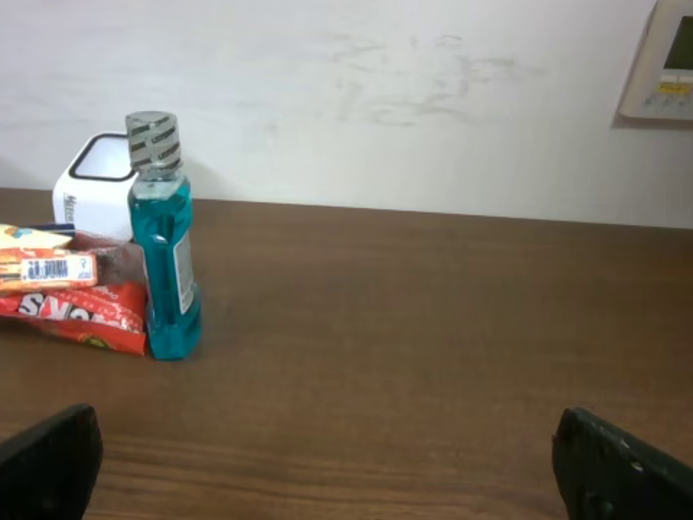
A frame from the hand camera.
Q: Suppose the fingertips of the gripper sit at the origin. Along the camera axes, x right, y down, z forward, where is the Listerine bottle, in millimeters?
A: [-105, -77, 205]
